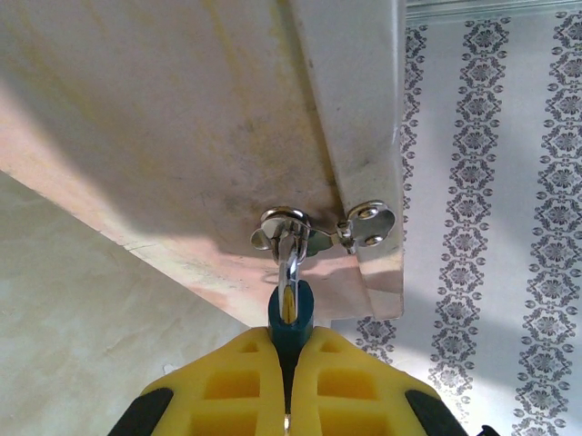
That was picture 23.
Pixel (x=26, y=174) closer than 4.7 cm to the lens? No.
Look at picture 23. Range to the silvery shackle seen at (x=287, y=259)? 8.2 cm.
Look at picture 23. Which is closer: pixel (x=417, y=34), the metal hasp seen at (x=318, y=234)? The metal hasp seen at (x=318, y=234).
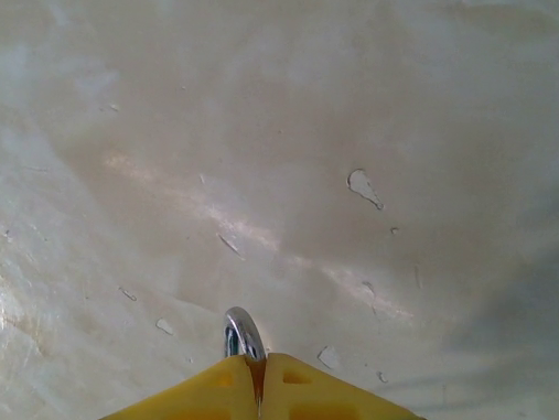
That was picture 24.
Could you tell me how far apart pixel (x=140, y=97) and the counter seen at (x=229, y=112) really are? 2.7 cm.
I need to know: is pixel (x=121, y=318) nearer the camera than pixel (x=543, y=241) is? No.
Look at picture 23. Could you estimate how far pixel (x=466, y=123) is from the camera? 62.5 cm.
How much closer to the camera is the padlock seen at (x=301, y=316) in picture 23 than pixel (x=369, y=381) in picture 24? 5.0 cm.
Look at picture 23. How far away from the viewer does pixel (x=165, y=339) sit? 21.2 cm.
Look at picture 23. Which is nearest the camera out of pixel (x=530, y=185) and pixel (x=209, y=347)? Pixel (x=209, y=347).
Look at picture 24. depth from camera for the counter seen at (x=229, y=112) 11.6 cm.
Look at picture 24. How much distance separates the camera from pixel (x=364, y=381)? 13.1 cm.
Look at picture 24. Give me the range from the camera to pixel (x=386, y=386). 13.0 cm.
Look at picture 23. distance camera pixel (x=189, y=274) 13.7 cm.
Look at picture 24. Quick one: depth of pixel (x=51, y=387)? 16.7 cm.
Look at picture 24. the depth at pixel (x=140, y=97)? 12.0 cm.
